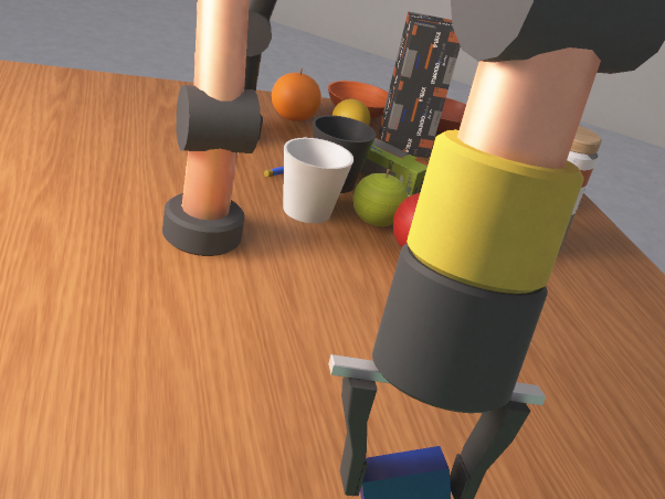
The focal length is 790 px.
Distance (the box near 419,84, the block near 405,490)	78.9 cm
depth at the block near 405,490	39.9 cm
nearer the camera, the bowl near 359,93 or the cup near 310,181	the cup
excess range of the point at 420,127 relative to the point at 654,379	35.1 cm
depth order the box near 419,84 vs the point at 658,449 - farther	the box near 419,84
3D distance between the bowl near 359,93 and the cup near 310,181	45.5 cm
